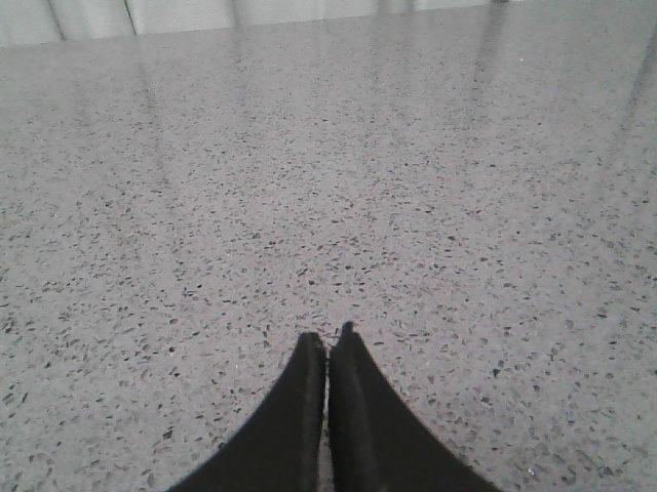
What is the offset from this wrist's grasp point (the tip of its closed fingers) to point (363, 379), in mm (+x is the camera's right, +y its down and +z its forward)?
(7, -6, -26)

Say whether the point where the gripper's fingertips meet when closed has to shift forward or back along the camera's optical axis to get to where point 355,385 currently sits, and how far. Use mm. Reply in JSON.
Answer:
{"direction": "back", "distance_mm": 28}

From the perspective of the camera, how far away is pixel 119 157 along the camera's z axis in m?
0.307

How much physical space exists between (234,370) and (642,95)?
31.6 centimetres

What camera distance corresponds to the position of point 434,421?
15.1 cm

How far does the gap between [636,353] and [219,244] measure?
0.166m

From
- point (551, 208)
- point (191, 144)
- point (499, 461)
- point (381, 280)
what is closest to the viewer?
point (499, 461)

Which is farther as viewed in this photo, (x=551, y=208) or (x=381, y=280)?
(x=551, y=208)

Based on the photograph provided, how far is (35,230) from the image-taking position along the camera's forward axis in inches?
9.71

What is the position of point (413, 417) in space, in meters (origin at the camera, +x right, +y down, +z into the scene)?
(0.013, 0.030, 0.080)

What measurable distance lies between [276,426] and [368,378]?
22 millimetres

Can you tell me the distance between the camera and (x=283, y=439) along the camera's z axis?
0.236 feet

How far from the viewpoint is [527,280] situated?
7.81 inches

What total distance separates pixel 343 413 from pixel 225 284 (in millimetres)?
127

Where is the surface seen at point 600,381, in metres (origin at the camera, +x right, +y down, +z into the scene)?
(0.084, 0.049, 0.159)

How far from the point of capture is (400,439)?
7.3 centimetres

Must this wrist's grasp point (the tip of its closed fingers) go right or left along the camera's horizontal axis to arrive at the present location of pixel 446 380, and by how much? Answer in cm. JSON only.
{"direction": "right", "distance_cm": 3.8}

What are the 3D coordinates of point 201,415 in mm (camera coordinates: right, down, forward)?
(-39, 59, 157)

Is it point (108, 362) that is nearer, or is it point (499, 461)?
point (499, 461)

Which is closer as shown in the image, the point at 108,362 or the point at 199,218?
the point at 108,362

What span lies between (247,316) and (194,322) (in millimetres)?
20

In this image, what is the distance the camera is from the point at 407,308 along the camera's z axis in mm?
190

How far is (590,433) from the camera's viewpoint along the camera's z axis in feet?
0.478

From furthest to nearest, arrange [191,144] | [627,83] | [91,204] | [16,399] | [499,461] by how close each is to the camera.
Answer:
[627,83] > [191,144] > [91,204] > [16,399] > [499,461]

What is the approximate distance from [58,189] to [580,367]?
26.4 cm

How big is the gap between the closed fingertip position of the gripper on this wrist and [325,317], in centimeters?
7.2

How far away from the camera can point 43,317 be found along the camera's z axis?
0.644ft
